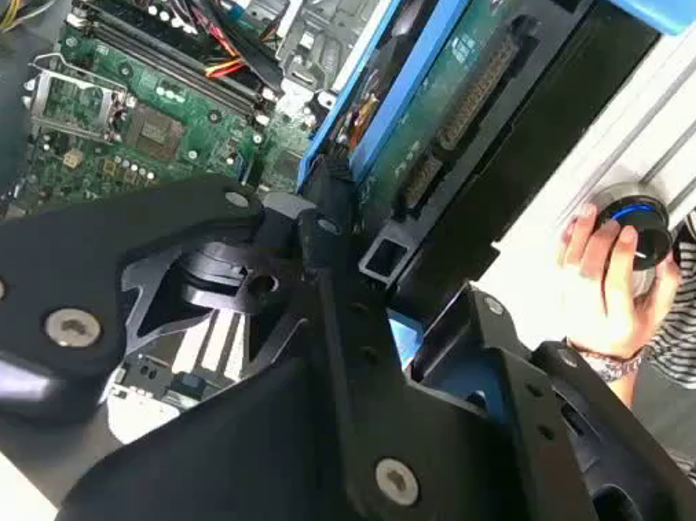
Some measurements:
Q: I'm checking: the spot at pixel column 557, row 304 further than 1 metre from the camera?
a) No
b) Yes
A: a) No
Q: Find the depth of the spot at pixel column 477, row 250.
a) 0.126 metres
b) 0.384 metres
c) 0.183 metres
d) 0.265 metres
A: a) 0.126 metres
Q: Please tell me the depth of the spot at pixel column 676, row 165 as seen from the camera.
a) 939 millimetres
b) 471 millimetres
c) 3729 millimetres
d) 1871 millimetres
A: b) 471 millimetres
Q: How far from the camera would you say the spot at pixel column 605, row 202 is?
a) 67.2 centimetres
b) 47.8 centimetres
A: b) 47.8 centimetres
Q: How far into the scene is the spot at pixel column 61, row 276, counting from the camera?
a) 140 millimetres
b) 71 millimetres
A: b) 71 millimetres
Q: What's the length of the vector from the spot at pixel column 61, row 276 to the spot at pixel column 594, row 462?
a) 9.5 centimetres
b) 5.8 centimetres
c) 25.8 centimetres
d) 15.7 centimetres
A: a) 9.5 centimetres
